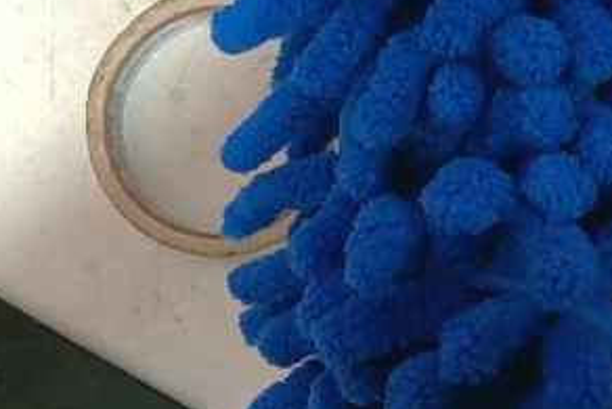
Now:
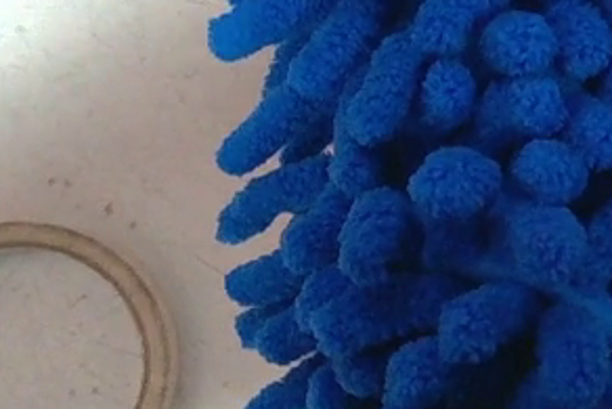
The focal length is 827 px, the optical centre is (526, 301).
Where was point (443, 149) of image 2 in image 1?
moved
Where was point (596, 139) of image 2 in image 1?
moved
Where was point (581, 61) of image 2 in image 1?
moved
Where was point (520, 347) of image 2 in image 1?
moved
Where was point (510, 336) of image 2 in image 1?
moved
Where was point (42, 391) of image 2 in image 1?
hidden
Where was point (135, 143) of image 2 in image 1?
out of view
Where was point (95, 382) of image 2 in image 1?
hidden
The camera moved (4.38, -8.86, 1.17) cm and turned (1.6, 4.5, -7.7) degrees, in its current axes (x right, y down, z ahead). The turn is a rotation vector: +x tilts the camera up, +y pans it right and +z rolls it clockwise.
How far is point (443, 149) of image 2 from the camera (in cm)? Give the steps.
Match in image 1: it moved, so can't triangulate
Estimated depth ≈ 9.8 cm
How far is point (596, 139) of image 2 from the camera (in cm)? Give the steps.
Match in image 1: it moved, so can't triangulate
Estimated depth ≈ 9.8 cm
